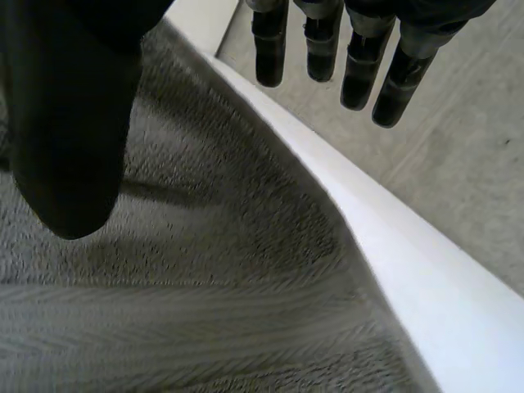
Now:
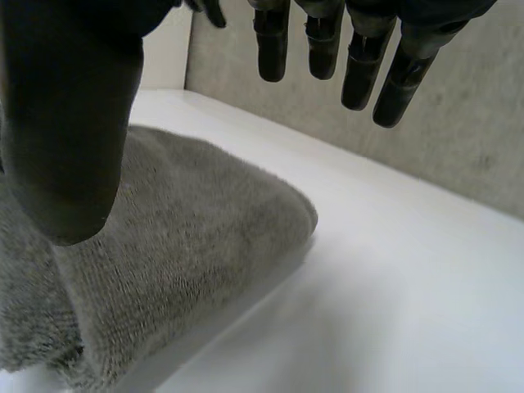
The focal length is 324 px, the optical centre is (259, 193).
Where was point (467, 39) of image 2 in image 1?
out of view
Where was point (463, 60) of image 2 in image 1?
out of view
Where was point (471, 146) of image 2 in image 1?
out of view
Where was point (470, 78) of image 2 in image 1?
out of view
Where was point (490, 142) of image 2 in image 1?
out of view
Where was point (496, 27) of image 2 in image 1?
out of view
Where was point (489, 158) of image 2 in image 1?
out of view
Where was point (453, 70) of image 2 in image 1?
out of view
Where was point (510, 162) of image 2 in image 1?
out of view
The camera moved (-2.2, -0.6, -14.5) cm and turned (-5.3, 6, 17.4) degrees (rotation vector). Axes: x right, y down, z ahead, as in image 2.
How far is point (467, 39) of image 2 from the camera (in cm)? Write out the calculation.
Same point in image 1: out of view, so can't triangulate
Estimated depth ≈ 53.0 cm
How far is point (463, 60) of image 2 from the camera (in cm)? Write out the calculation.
Same point in image 1: out of view, so can't triangulate
Estimated depth ≈ 54.0 cm
